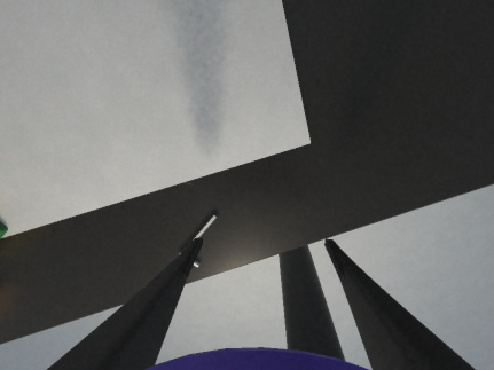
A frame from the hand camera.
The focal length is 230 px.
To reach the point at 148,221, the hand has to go left.
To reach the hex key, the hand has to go left.
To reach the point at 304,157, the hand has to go right.
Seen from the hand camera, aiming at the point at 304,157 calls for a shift up.
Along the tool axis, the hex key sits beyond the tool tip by 3.1 centimetres.
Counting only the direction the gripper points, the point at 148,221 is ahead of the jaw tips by 3.4 centimetres.
